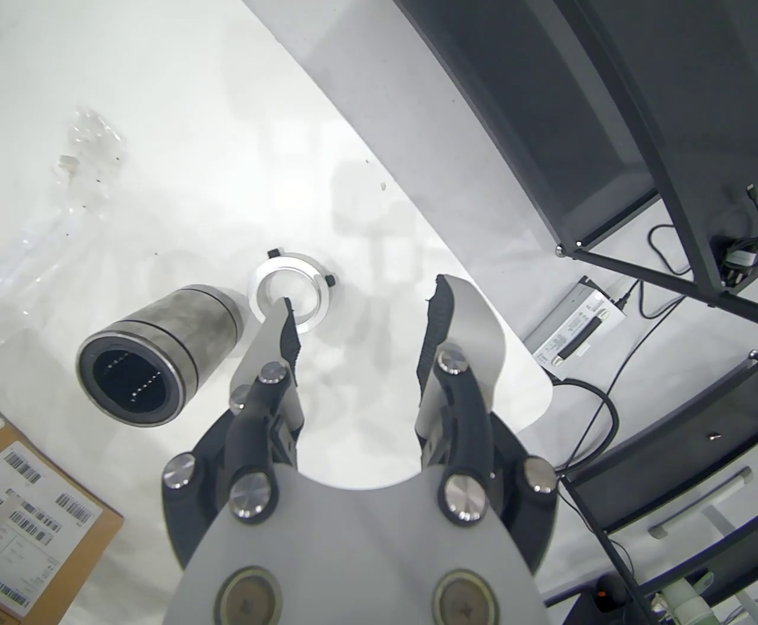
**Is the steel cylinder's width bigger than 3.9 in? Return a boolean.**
false

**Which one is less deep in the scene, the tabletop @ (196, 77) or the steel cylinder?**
steel cylinder

